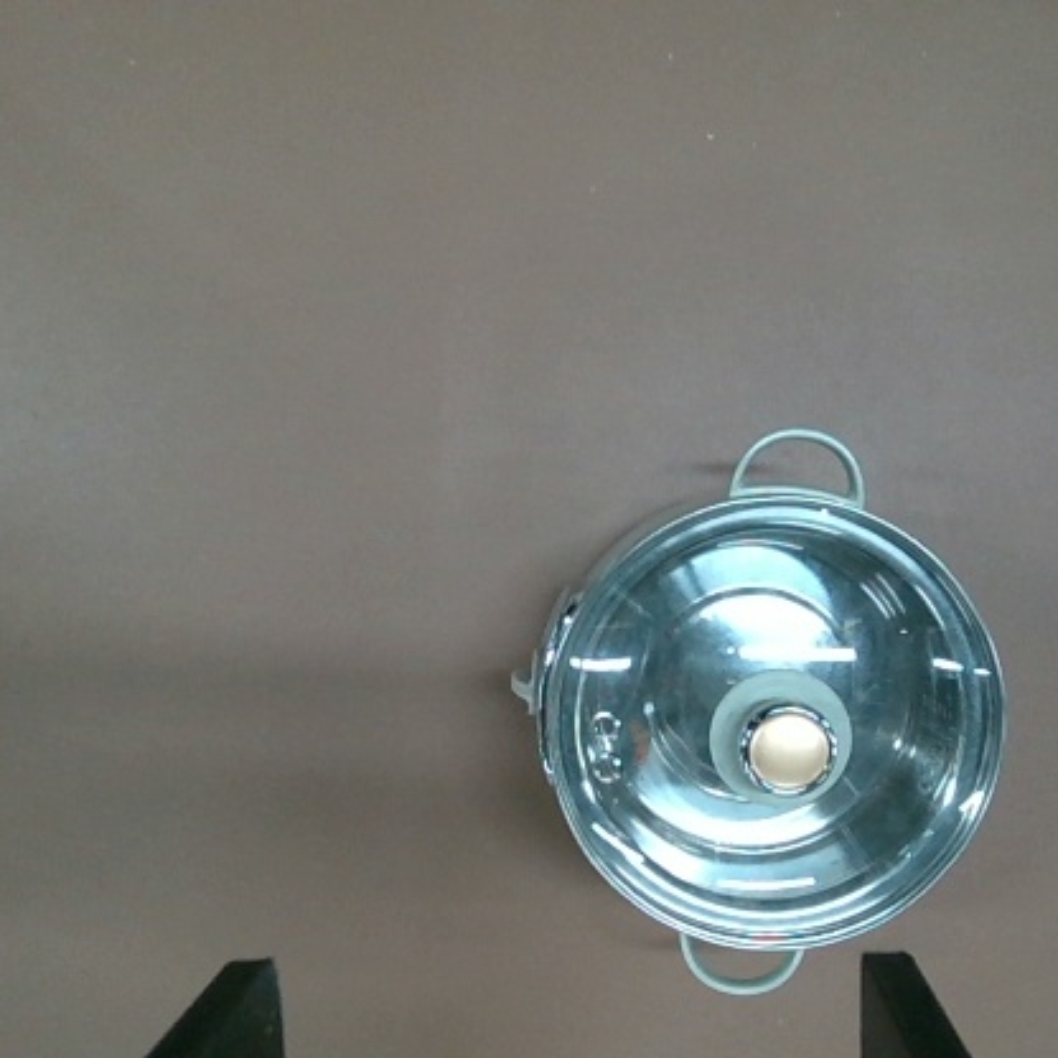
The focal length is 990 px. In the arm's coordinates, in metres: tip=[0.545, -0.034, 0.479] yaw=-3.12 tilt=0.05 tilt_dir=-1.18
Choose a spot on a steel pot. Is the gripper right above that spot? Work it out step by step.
Steel pot: at (779, 738)
Going straight down, the gripper lands at: (626, 666)
Error right in the picture ≈ 0.075 m
Error up in the picture ≈ -0.020 m
Picture right, in the arm's axes = (cos(yaw), sin(yaw)) = (cos(-3.12), sin(-3.12)) = (-1.000, -0.022)
Picture up, in the arm's axes = (-sin(yaw), cos(yaw)) = (0.022, -1.000)
Move = error right * picture right + error up * picture up = 0.075 * (-1.000, -0.022) + (-0.020) * (0.022, -1.000) = (-0.075, 0.018) m
New position = tip + move = (0.545, -0.034) + (-0.075, 0.018) = (0.470, -0.016) m
Distance to move = sqrt((-0.075)^2 + 0.018^2) = 0.077 m
Lined up (within 0.02 m)? 0.077 >= 0.02, so no
